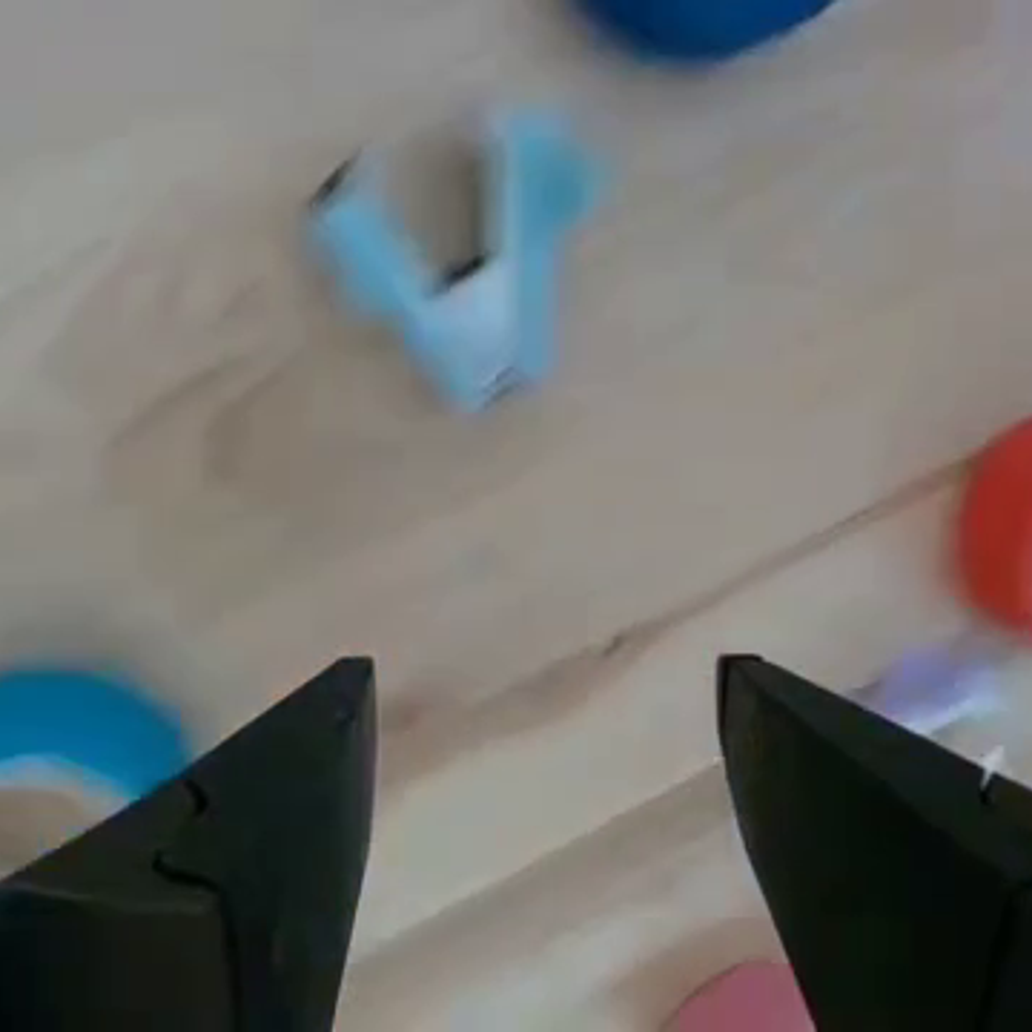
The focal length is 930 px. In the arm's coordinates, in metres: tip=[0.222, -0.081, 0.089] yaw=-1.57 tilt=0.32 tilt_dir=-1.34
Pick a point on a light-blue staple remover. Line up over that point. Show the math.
Light-blue staple remover: at (471, 319)
Spot straight below the gripper: (369, 498)
Gap right in the picture ≈ 0.017 m
Gap up in the picture ≈ 0.038 m
Picture right, in the arm's axes = (cos(yaw), sin(yaw)) = (cos(-1.57), sin(-1.57)) = (0.001, -1.000)
Picture up, in the arm's axes = (-sin(yaw), cos(yaw)) = (1.000, 0.001)
Move = gap right × picture right + gap up × picture up = 0.017 × (0.001, -1.000) + 0.038 × (1.000, 0.001) = (0.038, -0.017) m
Target = tip + move = (0.222, -0.081) + (0.038, -0.017) = (0.260, -0.098) m
Length of the move = √(0.038² + (-0.017)²) = 0.042 m
Lined up to begin with (within 0.02 m)? 0.042 ≥ 0.02, so no
